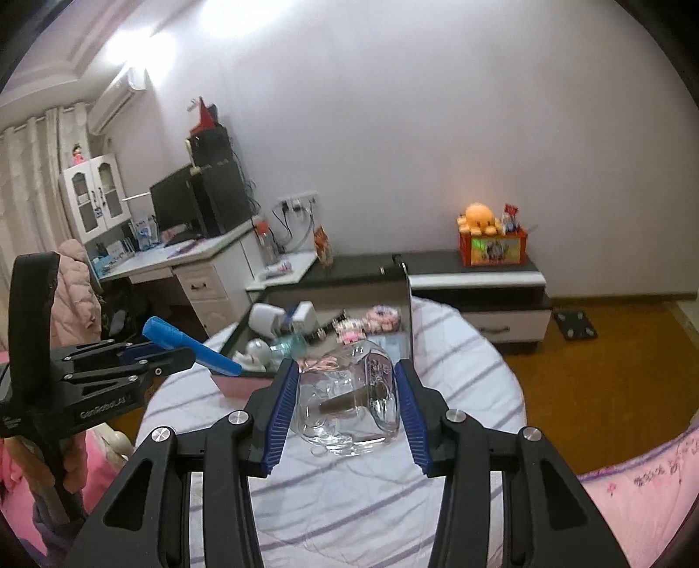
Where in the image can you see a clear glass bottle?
(354, 402)

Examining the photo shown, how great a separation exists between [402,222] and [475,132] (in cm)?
63.1

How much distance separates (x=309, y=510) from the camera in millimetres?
204

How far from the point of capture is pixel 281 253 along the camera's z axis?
1.61 meters

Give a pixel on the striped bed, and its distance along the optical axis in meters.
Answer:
(350, 503), 0.206 meters

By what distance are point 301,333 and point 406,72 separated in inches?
50.64

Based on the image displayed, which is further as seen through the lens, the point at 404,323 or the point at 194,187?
the point at 194,187

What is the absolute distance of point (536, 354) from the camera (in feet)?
3.58

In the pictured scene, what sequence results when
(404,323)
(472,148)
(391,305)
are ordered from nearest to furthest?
(404,323) < (391,305) < (472,148)

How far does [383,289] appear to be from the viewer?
1.552 feet

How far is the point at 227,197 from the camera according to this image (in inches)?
49.96

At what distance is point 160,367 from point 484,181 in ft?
4.69

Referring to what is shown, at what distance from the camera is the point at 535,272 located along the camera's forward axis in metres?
1.00

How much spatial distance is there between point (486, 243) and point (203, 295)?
139.1 centimetres

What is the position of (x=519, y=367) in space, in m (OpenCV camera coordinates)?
(0.838, 0.323, 1.064)

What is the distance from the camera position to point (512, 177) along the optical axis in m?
1.07

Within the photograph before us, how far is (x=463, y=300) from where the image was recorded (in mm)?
1111

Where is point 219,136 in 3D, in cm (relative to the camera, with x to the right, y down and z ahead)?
(-67.0, -87.5, 114.0)

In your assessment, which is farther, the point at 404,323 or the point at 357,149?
the point at 357,149
